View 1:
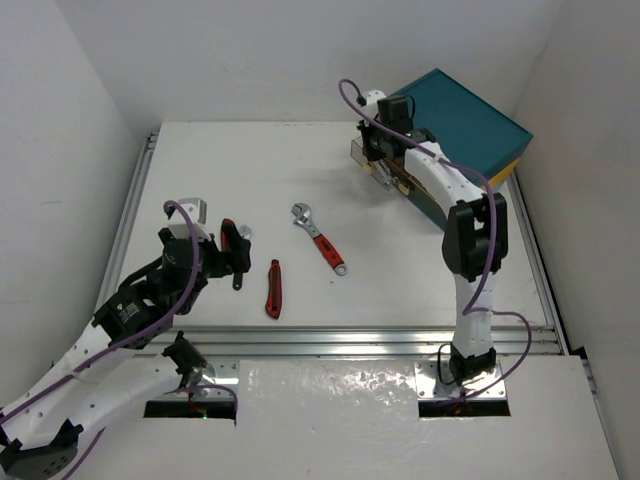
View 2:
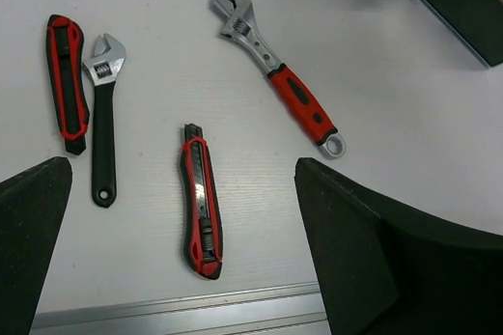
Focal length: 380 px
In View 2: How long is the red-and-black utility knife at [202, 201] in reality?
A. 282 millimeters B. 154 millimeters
B
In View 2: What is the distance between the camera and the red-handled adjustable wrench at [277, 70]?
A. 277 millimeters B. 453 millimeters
B
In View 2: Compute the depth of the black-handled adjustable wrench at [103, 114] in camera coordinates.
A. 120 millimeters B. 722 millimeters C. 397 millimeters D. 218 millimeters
C
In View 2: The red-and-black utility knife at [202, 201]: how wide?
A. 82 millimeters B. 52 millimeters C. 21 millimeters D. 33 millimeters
D
